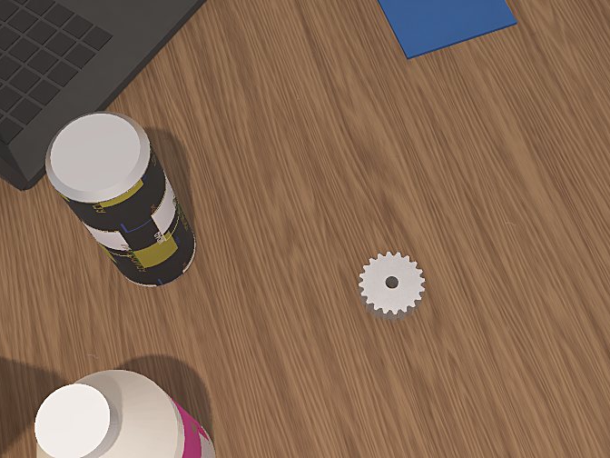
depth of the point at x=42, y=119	54.4 cm.
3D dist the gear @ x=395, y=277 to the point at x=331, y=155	10.7 cm.
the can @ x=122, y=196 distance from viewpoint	38.6 cm.
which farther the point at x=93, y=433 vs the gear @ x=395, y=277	The gear @ x=395, y=277.
